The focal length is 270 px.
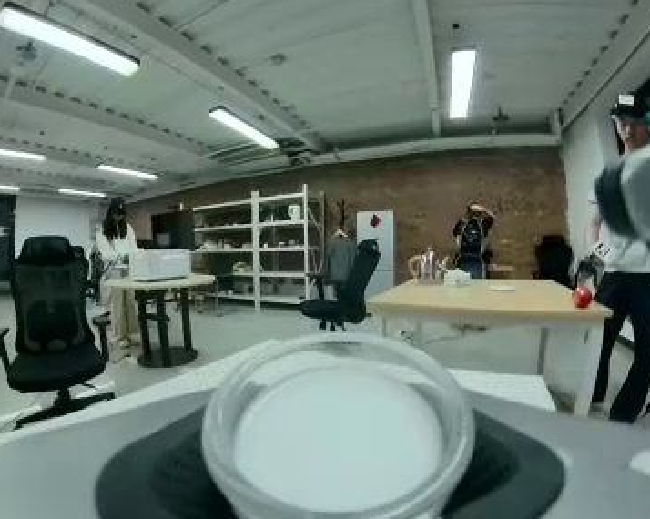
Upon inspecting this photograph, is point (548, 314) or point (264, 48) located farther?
point (264, 48)

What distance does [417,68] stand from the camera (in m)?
2.077

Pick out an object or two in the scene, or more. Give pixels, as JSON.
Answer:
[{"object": "cup", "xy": [335, 432]}]

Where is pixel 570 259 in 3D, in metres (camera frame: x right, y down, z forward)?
(2.899, 0.013, 2.564)

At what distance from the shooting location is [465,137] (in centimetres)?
294.2

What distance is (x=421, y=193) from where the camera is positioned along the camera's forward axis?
3.472m

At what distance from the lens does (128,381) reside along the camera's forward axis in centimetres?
153.6

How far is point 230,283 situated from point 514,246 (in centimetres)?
410.7

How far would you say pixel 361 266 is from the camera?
2247 mm

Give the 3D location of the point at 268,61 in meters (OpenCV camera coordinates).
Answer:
(-0.504, -1.713, 2.043)

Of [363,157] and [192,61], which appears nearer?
[192,61]

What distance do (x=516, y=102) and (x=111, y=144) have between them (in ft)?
17.657

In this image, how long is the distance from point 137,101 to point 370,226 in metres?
3.050

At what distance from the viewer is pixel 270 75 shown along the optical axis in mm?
2261

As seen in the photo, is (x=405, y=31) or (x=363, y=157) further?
(x=363, y=157)

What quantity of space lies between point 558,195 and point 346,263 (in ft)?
9.511

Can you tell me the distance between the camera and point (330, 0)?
138.5 centimetres

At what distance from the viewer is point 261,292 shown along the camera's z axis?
4323 millimetres
